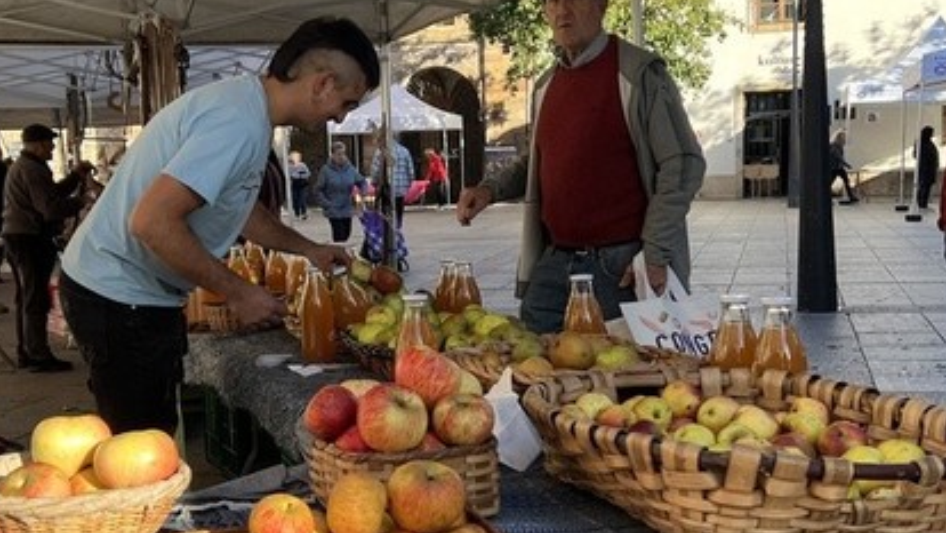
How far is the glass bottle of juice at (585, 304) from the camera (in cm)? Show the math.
Edges: (585, 273), (585, 335)
Real size ≈ 16.1 cm
Size in the image = 335 - 273 = 62 px
Focal length ≈ 1170 px
Depth = focal length · real size / size in the image = 1170 · 16.1 / 62 = 303.8 cm
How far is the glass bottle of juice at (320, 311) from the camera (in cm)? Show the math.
Edges: (316, 271), (318, 363)
Real size ≈ 28.0 cm
Size in the image = √((318 - 316)² + (363 - 271)²) = 92 px
Depth = focal length · real size / size in the image = 1170 · 28.0 / 92 = 356.1 cm
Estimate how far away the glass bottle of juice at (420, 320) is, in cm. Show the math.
Edges: (417, 292), (417, 347)
Real size ≈ 13.2 cm
Size in the image = 347 - 292 = 55 px
Depth = focal length · real size / size in the image = 1170 · 13.2 / 55 = 280.8 cm
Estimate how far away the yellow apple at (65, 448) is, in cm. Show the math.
Edges: (30, 435), (112, 435)
Real size ≈ 14.1 cm
Size in the image = 112 - 30 = 82 px
Depth = focal length · real size / size in the image = 1170 · 14.1 / 82 = 201.2 cm
